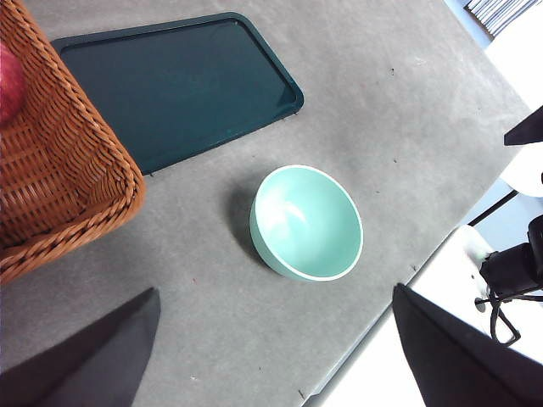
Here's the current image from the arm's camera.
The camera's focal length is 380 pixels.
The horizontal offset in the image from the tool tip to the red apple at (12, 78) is 19.4 cm to the left.
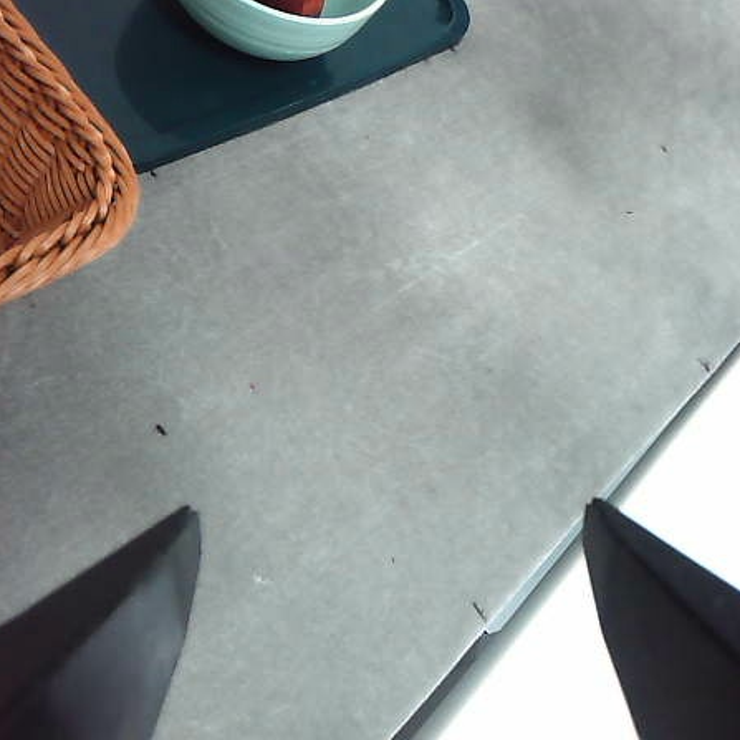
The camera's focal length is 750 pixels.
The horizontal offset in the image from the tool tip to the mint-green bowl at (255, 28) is 6.5 cm to the left.
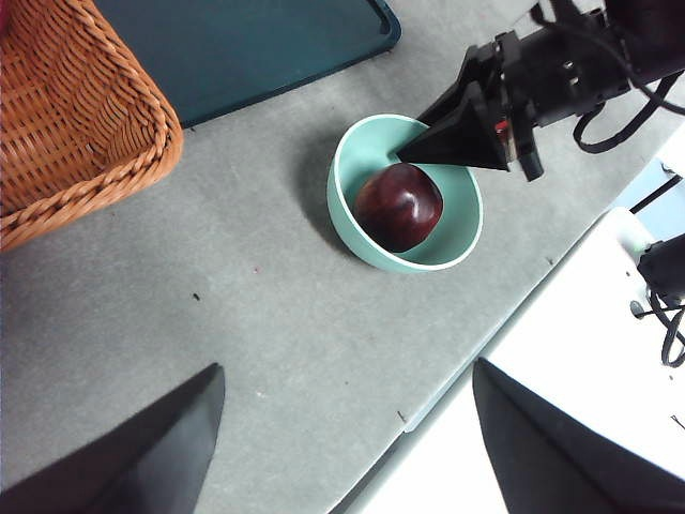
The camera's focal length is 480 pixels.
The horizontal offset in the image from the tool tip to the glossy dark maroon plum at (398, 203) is 3.2 cm to the right.
